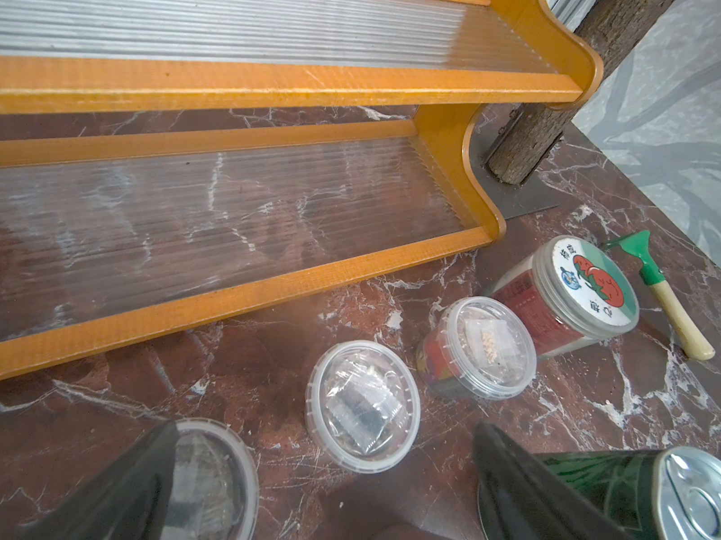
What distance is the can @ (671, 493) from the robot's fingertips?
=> 17.3 centimetres
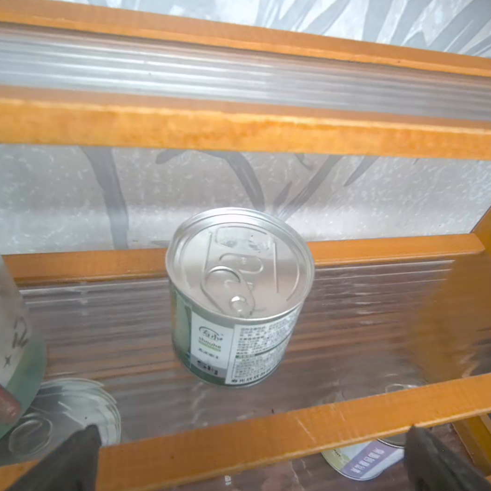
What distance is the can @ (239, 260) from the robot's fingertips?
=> 8.5 centimetres
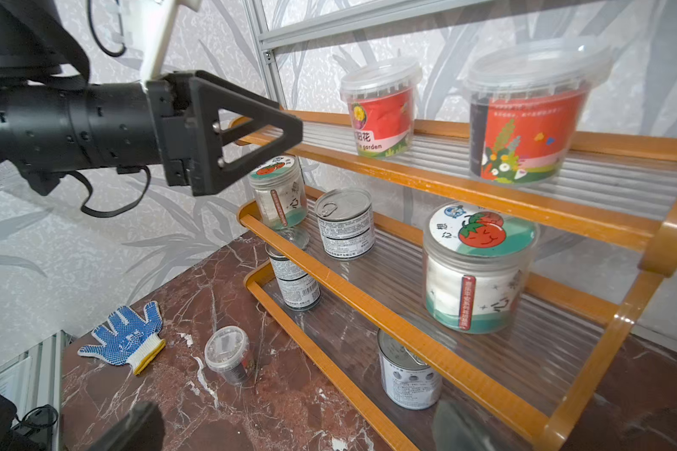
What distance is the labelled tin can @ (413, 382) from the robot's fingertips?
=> 28.2 centimetres
